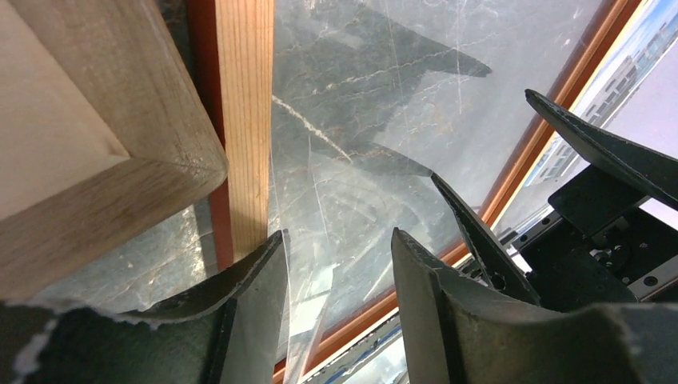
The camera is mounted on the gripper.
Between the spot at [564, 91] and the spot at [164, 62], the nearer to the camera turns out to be the spot at [164, 62].
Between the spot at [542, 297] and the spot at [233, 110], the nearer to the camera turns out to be the spot at [233, 110].
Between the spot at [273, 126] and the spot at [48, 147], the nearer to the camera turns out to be the spot at [48, 147].
